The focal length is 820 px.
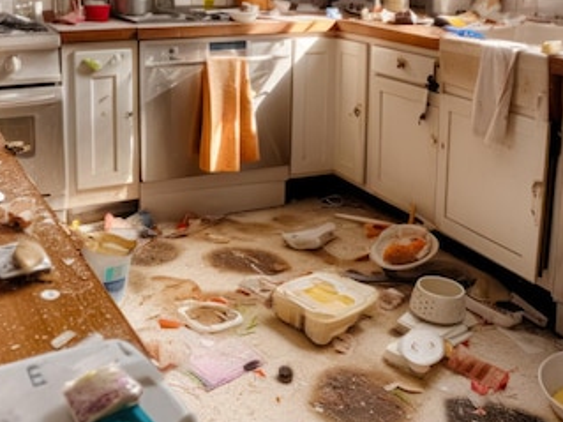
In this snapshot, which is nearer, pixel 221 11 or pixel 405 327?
pixel 405 327

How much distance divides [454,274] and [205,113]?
125 centimetres

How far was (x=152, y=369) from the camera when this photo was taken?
2.68ft

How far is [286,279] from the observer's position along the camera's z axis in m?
3.10

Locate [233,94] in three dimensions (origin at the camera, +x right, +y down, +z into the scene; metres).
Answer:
(-0.21, -0.51, 3.58)

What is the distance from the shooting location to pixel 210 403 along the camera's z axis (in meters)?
2.28

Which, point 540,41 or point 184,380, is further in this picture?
point 540,41

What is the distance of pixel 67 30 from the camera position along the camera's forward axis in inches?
128

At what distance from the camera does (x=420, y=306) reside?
2748 millimetres

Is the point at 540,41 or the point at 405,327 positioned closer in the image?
the point at 405,327

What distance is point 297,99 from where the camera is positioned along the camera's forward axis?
12.6 feet

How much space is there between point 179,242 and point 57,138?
670 millimetres

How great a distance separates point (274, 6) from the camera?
4.04 m

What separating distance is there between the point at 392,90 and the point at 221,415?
5.83 feet

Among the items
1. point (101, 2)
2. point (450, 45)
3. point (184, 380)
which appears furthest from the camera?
point (101, 2)

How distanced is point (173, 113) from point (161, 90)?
4.8 inches

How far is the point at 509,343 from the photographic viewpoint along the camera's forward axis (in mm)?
2677

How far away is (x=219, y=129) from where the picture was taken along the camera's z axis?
3554mm

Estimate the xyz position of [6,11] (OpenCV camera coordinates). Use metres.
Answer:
(-1.27, -0.92, 3.66)

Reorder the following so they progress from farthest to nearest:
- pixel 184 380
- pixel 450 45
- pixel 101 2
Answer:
pixel 101 2, pixel 450 45, pixel 184 380

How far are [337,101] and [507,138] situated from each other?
1.23 meters

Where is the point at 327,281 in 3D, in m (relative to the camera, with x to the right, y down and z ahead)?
(0.16, 0.24, 2.83)

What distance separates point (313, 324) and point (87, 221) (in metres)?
1.46
